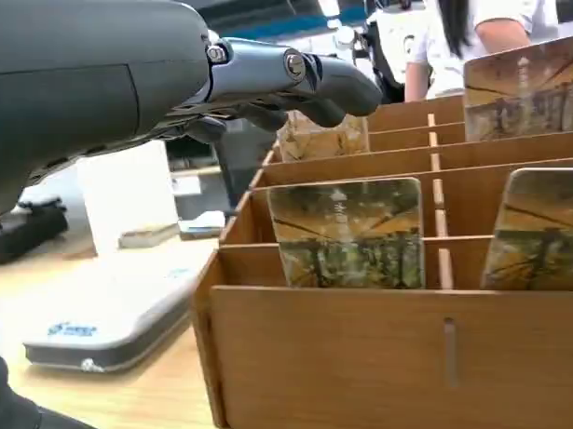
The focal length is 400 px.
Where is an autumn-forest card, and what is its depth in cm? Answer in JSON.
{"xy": [347, 223], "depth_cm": 14.3}
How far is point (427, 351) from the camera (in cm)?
14.1
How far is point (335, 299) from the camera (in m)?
0.15
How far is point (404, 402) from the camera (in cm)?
15.0
